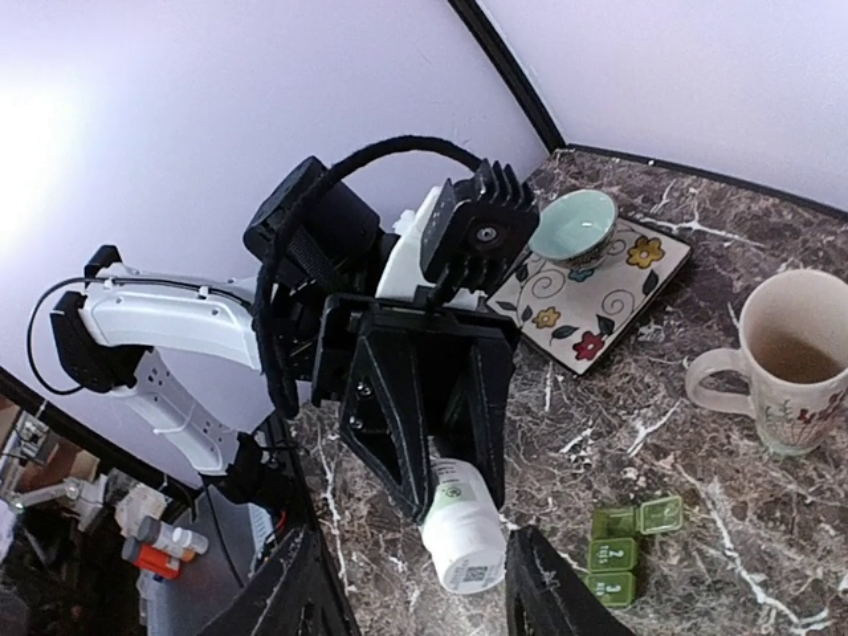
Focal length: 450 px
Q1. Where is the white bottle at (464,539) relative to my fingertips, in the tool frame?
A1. 0.017 metres to the right, 0.036 metres down, 0.029 metres forward

